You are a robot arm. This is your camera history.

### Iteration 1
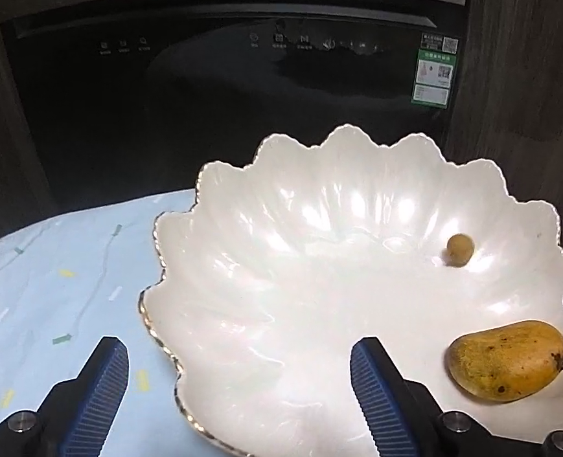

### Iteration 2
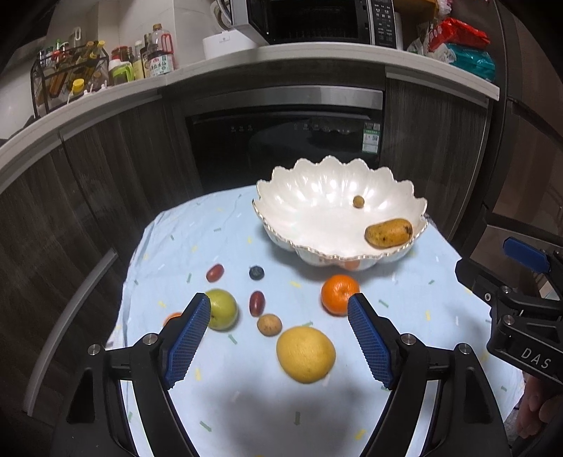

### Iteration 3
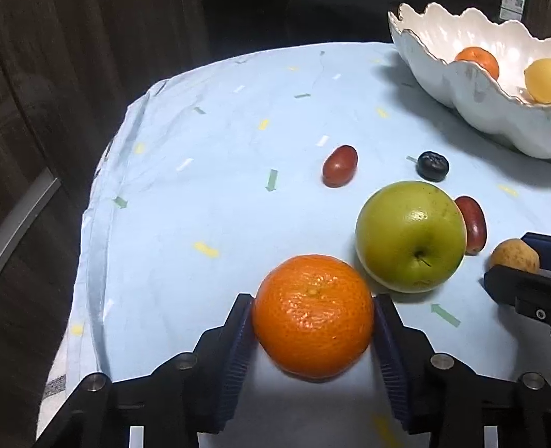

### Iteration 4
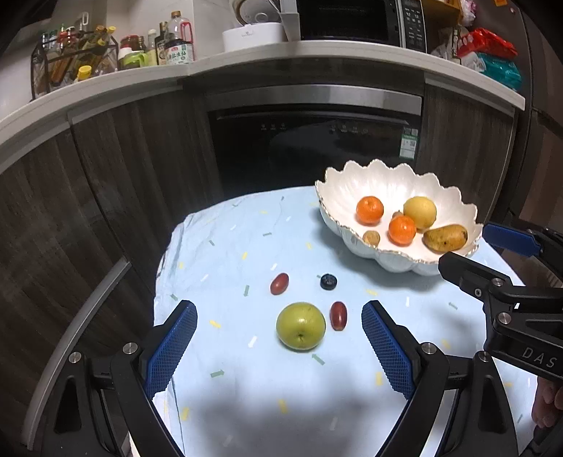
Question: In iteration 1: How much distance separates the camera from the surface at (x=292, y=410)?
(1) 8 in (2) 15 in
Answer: (1) 8 in

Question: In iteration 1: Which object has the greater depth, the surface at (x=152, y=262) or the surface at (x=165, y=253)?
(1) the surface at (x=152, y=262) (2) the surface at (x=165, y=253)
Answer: (1) the surface at (x=152, y=262)

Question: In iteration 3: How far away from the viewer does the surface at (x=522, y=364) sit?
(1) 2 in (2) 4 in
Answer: (2) 4 in

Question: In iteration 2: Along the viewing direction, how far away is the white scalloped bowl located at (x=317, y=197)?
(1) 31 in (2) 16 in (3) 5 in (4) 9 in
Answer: (2) 16 in

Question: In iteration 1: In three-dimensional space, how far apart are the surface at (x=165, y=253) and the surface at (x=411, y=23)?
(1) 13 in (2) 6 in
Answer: (1) 13 in

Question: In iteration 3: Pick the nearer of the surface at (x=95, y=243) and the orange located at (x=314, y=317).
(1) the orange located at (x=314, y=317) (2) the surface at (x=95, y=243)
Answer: (1) the orange located at (x=314, y=317)

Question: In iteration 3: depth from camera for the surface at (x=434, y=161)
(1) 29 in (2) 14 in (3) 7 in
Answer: (3) 7 in

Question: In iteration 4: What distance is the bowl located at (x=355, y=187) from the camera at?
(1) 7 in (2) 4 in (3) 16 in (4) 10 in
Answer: (3) 16 in

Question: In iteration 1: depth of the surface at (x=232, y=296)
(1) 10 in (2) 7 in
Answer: (1) 10 in

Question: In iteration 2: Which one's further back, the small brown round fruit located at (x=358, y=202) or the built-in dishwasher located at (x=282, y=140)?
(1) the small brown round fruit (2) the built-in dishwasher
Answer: (2) the built-in dishwasher

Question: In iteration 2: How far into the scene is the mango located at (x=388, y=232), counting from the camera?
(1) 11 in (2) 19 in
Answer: (1) 11 in

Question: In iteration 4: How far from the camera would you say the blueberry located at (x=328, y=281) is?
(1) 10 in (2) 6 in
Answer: (1) 10 in

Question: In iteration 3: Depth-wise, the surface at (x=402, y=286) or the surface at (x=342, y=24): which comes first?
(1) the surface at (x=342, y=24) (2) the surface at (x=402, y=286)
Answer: (2) the surface at (x=402, y=286)

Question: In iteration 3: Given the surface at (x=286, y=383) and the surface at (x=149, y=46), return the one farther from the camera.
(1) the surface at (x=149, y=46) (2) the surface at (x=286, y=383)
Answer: (1) the surface at (x=149, y=46)

